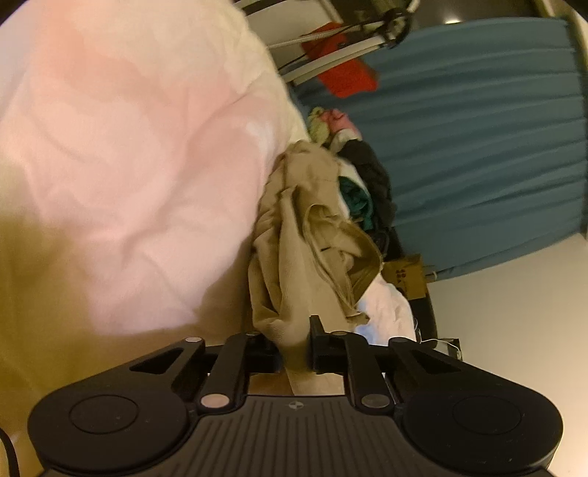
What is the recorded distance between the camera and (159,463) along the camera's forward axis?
36mm

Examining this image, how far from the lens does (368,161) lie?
1.09m

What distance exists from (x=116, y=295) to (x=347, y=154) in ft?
3.70

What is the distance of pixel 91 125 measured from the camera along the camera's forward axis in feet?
0.35

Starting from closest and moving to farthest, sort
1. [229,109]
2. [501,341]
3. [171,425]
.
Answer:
[171,425], [229,109], [501,341]

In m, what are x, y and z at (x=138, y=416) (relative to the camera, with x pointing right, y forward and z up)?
(-0.037, 0.047, -0.038)

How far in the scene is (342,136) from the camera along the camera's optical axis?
112.9 cm

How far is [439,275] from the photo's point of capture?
1.99 metres

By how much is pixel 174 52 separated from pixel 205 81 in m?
0.05

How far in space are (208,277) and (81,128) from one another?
0.12 m

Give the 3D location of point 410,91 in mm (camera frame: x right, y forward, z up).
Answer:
(616, 1194, 875)

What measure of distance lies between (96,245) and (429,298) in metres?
1.94

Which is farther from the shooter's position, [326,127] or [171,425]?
[326,127]

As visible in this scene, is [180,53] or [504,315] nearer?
[180,53]

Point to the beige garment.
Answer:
(294, 257)

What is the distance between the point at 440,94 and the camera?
3.807 ft

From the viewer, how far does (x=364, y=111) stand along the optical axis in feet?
4.34

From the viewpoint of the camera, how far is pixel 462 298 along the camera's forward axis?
1778mm
